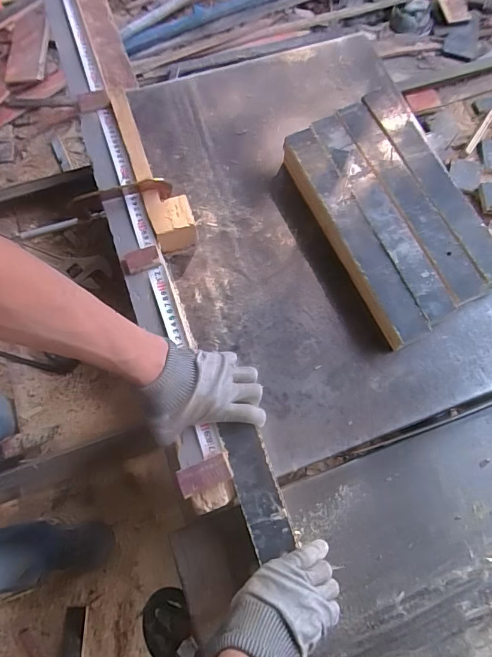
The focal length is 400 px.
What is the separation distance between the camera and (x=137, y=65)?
5.470ft

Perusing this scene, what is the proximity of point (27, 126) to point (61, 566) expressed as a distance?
1.586 m

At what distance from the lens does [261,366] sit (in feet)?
1.922

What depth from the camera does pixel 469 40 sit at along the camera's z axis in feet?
6.139

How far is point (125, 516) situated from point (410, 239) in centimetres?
109.1

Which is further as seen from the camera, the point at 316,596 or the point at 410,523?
the point at 410,523

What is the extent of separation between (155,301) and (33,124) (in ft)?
4.898

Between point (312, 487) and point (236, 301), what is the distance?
0.291 m

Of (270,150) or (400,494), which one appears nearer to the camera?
(400,494)

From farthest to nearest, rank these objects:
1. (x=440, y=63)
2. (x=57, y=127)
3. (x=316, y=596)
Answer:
1. (x=440, y=63)
2. (x=57, y=127)
3. (x=316, y=596)

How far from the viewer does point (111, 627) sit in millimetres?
1128

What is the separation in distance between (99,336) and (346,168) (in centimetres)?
46.8

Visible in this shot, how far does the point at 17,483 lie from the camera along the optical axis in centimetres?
58.7

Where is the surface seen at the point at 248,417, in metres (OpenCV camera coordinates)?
(0.003, 0.110, 0.491)

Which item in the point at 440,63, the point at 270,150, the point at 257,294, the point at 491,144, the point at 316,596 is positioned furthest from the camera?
the point at 440,63

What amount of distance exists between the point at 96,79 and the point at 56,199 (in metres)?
0.207

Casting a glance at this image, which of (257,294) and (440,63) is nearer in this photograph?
(257,294)

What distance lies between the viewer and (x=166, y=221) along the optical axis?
0.590 metres

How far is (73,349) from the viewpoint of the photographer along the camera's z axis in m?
0.363

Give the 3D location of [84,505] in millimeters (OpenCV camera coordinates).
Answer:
(-485, 533, 1205)

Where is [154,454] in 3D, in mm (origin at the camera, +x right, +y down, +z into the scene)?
(-270, 373, 1179)

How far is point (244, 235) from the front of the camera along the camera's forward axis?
2.161 feet

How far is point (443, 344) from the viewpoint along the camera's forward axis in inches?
23.15
